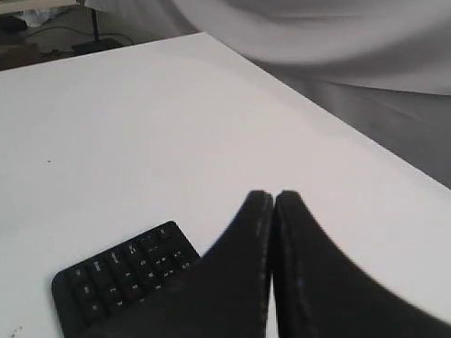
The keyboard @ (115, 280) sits 0.407 metres from the gripper's fingertips.
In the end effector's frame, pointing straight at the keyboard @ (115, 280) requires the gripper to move down.
